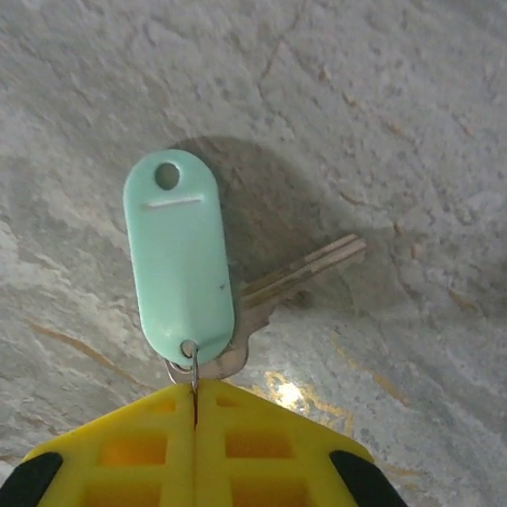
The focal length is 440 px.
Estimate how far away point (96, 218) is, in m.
0.106
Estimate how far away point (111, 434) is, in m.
0.071
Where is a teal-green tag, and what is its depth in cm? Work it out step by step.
Location: (172, 209)
Edges: (164, 152), (190, 341)
Size in pixels = sqrt((190 - 164)**2 + (341 - 152)**2) = 191 px
True size ~ 4.1 cm
Depth = focal length * true size / size in pixels = 440 * 4.1 / 191 = 9.4 cm
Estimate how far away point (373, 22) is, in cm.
8.5
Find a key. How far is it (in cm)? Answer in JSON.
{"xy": [259, 298], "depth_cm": 10.5}
